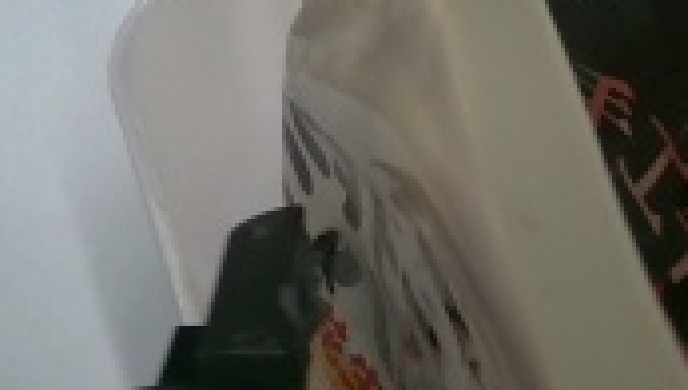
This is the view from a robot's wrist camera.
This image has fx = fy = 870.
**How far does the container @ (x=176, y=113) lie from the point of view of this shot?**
17.7 centimetres.

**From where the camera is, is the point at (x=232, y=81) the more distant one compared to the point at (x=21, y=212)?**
Nope.

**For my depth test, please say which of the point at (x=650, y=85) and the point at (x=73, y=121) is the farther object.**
The point at (x=73, y=121).

